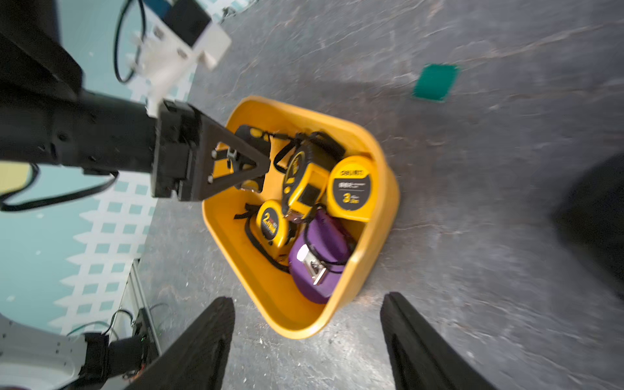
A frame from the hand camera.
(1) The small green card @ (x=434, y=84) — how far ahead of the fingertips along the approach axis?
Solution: Still 14.9 centimetres.
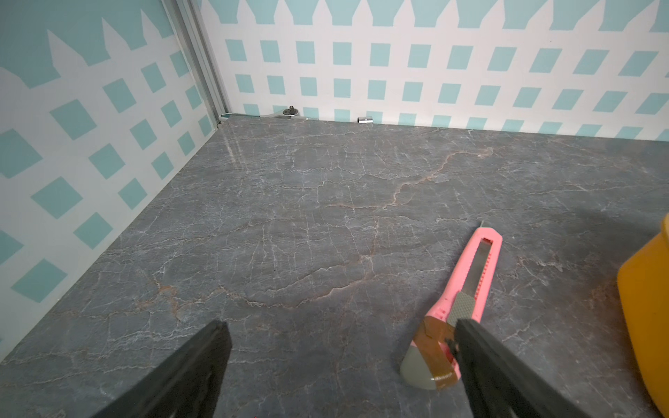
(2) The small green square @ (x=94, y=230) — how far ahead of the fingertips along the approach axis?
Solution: Still 16.6 centimetres.
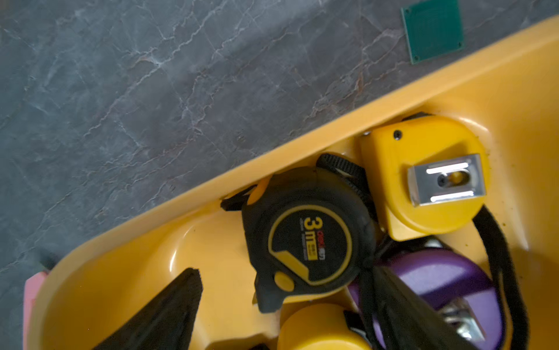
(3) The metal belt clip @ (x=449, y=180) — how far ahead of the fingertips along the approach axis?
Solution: Still 2.1 centimetres.
